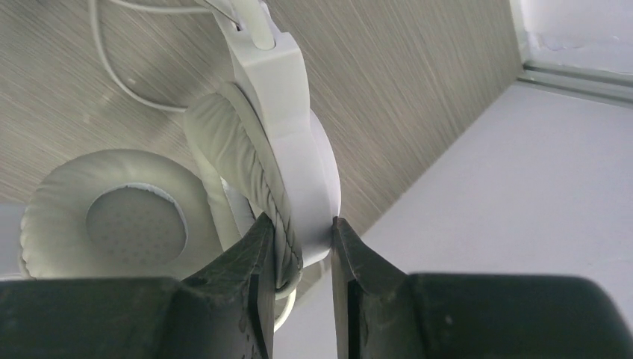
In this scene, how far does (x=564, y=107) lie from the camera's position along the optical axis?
0.47m

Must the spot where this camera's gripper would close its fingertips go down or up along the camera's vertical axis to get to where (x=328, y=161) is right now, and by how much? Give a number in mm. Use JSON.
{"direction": "up", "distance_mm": 27}

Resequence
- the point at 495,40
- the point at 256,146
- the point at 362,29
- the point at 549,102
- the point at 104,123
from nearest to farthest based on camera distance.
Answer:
the point at 256,146 → the point at 104,123 → the point at 362,29 → the point at 495,40 → the point at 549,102

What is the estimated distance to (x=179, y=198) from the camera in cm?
19.3

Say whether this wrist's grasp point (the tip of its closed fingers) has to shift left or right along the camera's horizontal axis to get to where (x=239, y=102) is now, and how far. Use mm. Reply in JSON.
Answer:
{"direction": "left", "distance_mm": 26}

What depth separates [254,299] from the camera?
7.2cm

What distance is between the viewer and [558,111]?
0.47 m

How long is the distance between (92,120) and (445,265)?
447mm

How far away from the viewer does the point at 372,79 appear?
395mm

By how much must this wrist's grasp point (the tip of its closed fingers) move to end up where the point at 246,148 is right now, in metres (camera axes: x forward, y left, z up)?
(-0.024, 0.023, 0.032)

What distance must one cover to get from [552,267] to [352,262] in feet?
1.32

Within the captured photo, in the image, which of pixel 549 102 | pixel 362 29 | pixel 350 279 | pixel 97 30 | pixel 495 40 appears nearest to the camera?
pixel 350 279

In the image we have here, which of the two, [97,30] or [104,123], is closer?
[97,30]

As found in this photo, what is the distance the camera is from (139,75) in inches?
11.23

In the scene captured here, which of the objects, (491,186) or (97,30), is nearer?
(97,30)

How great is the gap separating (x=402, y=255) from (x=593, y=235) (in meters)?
0.23

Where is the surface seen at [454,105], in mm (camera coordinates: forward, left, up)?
(479, -212, 116)

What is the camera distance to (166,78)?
29.5cm

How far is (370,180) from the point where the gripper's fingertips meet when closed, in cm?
33.5

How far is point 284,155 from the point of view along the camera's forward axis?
12.1cm

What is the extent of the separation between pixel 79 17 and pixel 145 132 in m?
0.10

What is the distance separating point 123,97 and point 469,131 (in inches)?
19.42

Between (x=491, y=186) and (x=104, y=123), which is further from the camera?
(x=491, y=186)

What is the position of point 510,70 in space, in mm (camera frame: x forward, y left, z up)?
(502, -311, 177)

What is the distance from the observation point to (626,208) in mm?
366

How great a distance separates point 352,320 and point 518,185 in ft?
1.54

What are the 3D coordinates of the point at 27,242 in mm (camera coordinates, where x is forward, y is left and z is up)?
(145, 129, -27)
